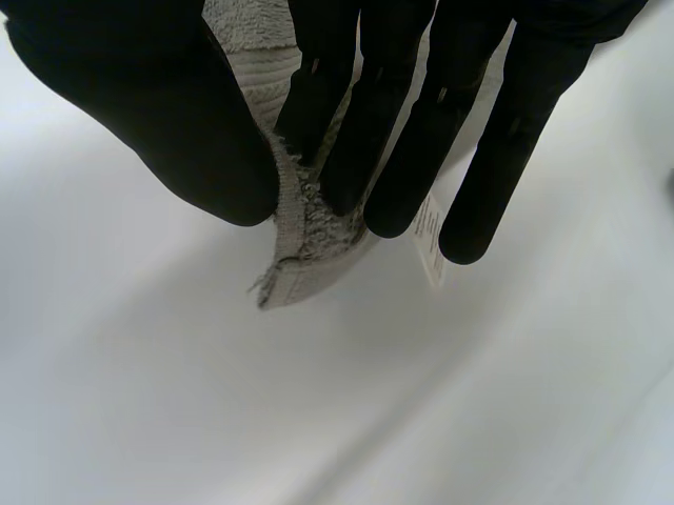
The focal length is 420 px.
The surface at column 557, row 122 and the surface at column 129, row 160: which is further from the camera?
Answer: The surface at column 557, row 122 is farther.
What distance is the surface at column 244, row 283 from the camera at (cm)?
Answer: Depth: 18.7 cm.
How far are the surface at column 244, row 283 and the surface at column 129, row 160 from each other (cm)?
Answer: 7.3 cm
